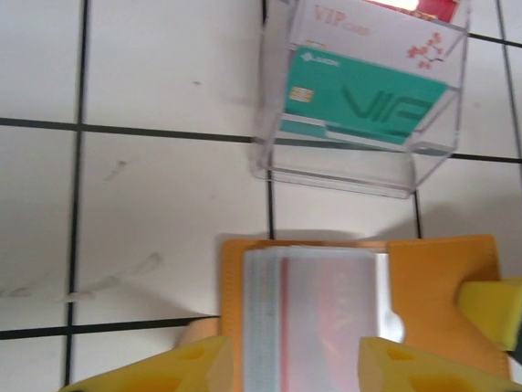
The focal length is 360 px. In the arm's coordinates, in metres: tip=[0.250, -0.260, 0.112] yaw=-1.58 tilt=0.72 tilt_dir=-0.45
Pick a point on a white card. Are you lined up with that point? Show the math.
White card: at (374, 37)
Spot straight below the gripper: (227, 320)
Error right in the picture ≈ 0.065 m
Error up in the picture ≈ 0.145 m
Picture right, in the arm's axes = (cos(yaw), sin(yaw)) = (cos(-1.58), sin(-1.58)) = (-0.009, -1.000)
Picture up, in the arm's axes = (-sin(yaw), cos(yaw)) = (1.000, -0.009)
Move = error right * picture right + error up * picture up = 0.065 * (-0.009, -1.000) + 0.145 * (1.000, -0.009) = (0.144, -0.066) m
Goal = tip + move = (0.250, -0.260) + (0.144, -0.066) = (0.394, -0.326) m
Length of the move = sqrt(0.144^2 + (-0.066)^2) = 0.158 m
Lined up (within 0.02 m)? 0.158 >= 0.02, so no
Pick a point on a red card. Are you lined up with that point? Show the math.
Red card: at (324, 347)
Spot straight below the gripper: (227, 320)
Error right in the picture ≈ 0.051 m
Error up in the picture ≈ -0.016 m
Picture right, in the arm's axes = (cos(yaw), sin(yaw)) = (cos(-1.58), sin(-1.58)) = (-0.009, -1.000)
Picture up, in the arm's axes = (-sin(yaw), cos(yaw)) = (1.000, -0.009)
Move = error right * picture right + error up * picture up = 0.051 * (-0.009, -1.000) + (-0.016) * (1.000, -0.009) = (-0.016, -0.051) m
Goal = tip + move = (0.250, -0.260) + (-0.016, -0.051) = (0.234, -0.311) m
Length of the move = sqrt((-0.016)^2 + (-0.051)^2) = 0.053 m
Lined up (within 0.02 m)? 0.053 >= 0.02, so no
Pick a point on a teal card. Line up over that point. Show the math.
Teal card: at (365, 100)
Spot straight below the gripper: (227, 320)
Error right in the picture ≈ 0.066 m
Error up in the picture ≈ 0.116 m
Picture right, in the arm's axes = (cos(yaw), sin(yaw)) = (cos(-1.58), sin(-1.58)) = (-0.009, -1.000)
Picture up, in the arm's axes = (-sin(yaw), cos(yaw)) = (1.000, -0.009)
Move = error right * picture right + error up * picture up = 0.066 * (-0.009, -1.000) + 0.116 * (1.000, -0.009) = (0.115, -0.067) m
Goal = tip + move = (0.250, -0.260) + (0.115, -0.067) = (0.365, -0.327) m
Length of the move = sqrt(0.115^2 + (-0.067)^2) = 0.133 m
Lined up to begin with (within 0.02 m)? 0.133 >= 0.02, so no
